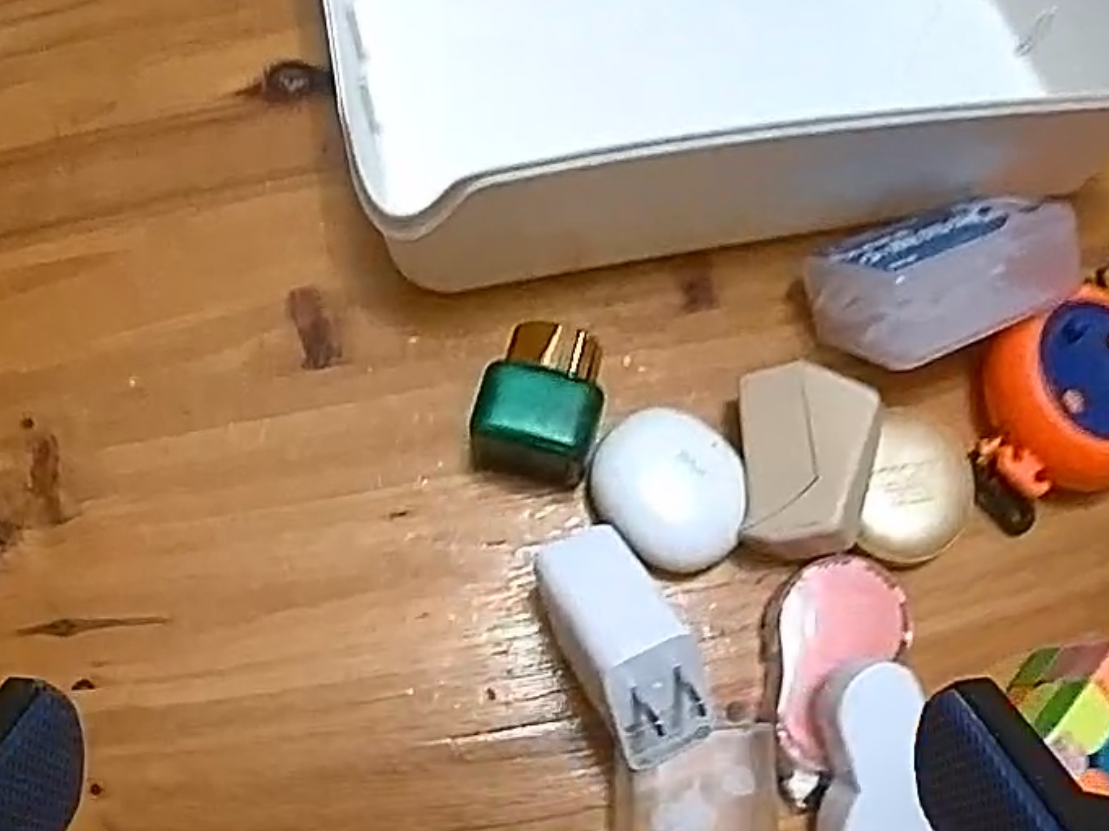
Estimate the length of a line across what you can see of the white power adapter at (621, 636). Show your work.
Real size ≈ 6.8 cm
Edges: (563, 537), (686, 745)
Size in the image = √((686 - 563)² + (745 - 537)²) = 242 px
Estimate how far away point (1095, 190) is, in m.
0.368
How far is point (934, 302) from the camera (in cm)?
29.0
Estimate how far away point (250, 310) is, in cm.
34.8
